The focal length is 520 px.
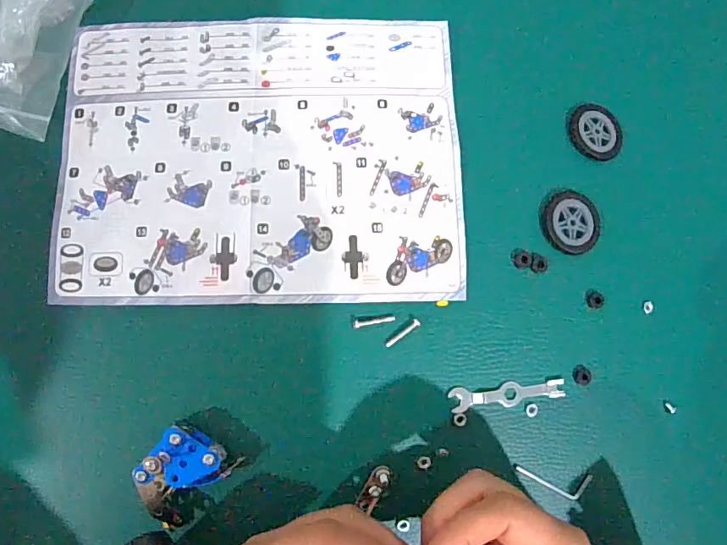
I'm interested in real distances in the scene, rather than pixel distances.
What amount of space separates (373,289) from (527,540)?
14.7 cm

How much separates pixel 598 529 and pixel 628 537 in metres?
0.027

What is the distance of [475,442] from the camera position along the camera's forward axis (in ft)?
0.893

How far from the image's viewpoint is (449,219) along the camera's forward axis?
11.11 inches

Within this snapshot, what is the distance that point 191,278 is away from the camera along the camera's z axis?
0.263 metres

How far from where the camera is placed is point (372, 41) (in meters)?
0.292

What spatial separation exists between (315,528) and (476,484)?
0.074 m

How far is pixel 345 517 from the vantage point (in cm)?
19.6

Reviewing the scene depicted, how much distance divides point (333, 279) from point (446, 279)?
0.197 ft

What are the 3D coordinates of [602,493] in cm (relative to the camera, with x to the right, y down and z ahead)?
(14.8, 13.6, 27.7)

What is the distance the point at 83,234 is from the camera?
0.258 m

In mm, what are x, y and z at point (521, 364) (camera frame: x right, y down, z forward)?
(88, 51, 279)

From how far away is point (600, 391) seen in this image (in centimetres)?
28.3

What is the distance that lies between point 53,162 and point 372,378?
0.221m

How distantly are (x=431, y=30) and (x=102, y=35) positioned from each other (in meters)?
0.201

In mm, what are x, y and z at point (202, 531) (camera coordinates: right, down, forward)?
(-88, 144, 254)

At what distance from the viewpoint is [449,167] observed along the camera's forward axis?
0.936ft

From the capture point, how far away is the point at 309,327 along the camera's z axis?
0.269 metres
